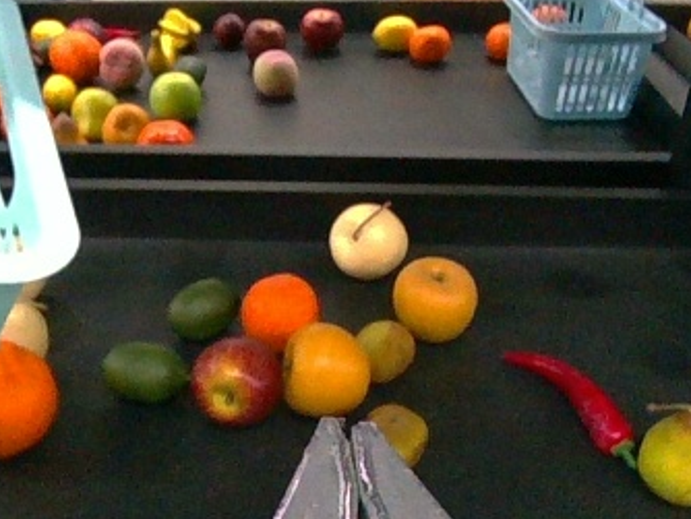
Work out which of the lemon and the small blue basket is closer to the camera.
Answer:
The lemon
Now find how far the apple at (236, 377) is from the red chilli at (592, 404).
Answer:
Roughly 12.6 inches
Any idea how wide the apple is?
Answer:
Roughly 3.2 inches
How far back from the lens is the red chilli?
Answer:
Roughly 29.1 inches
